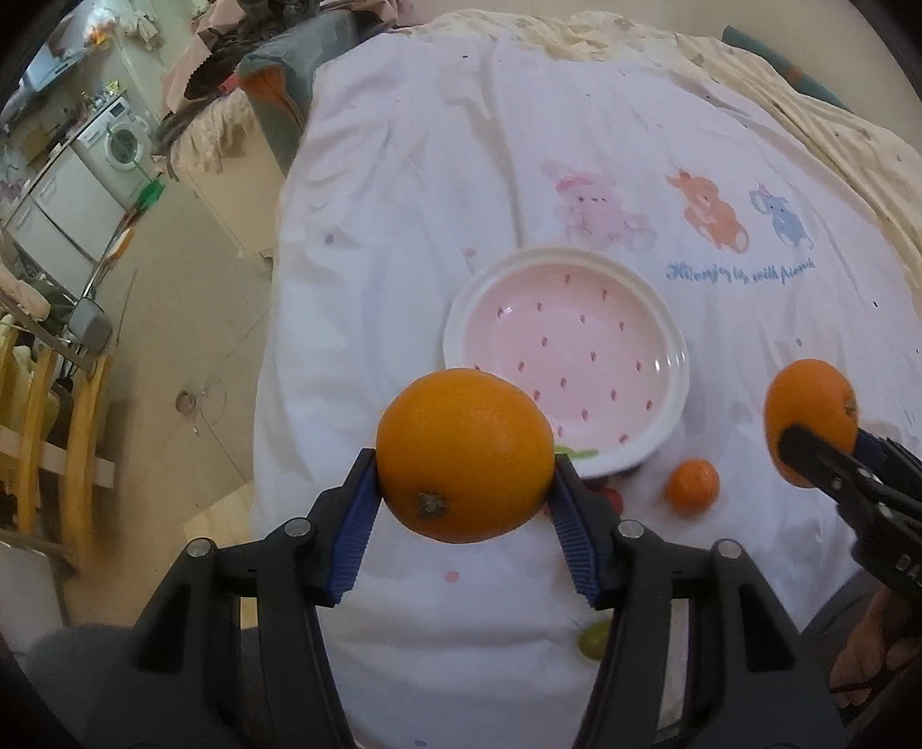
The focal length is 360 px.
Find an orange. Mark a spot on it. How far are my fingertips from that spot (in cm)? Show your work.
Where the fingertips would meet: pixel (462, 462), depth: about 13.1 cm
Orange: pixel (465, 446), depth: about 9.7 cm
Ahead = object depth - fingertip depth = 9.7 - 13.1 = -3.4 cm
Right of the fingertips: about 0.1 cm
Down from the fingertips: about -1.4 cm
Distance = sqrt(ahead^2 + right^2 + down^2) = sqrt((-3.4)^2 + 0.1^2 + (-1.4)^2) = 3.7 cm
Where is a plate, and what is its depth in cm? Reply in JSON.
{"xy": [565, 323], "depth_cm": 30.0}
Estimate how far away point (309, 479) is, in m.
0.231
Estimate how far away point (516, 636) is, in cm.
18.6
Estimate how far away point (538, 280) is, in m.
0.306
